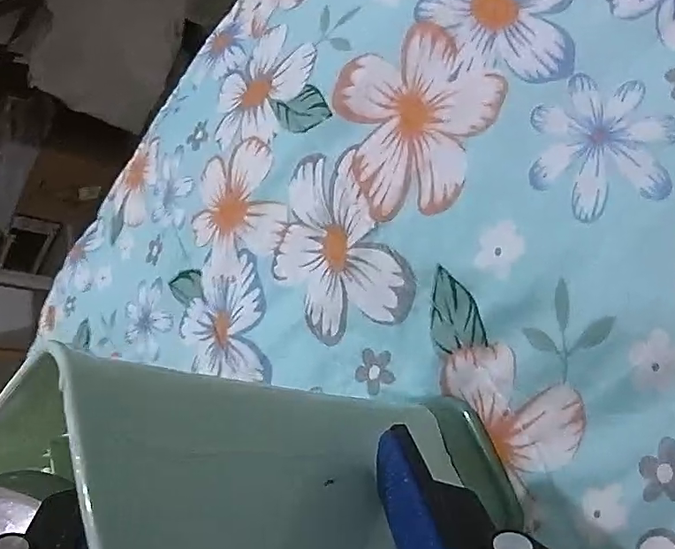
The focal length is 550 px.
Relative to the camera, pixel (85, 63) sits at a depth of 132 cm.
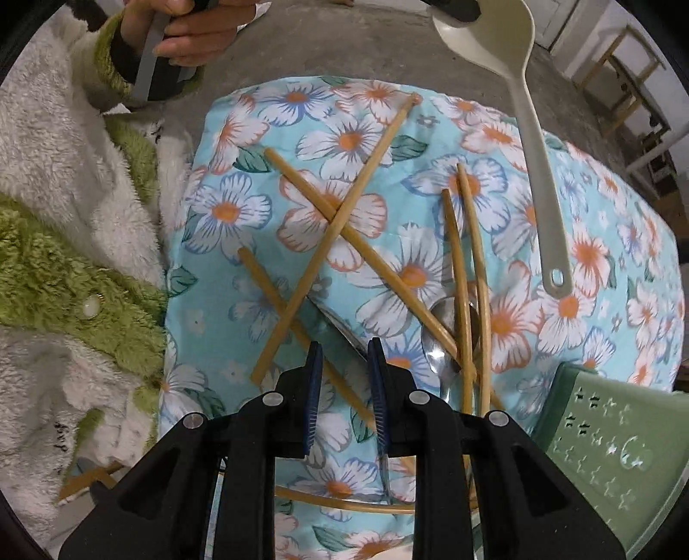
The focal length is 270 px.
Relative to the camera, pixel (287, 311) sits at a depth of 17 cm.
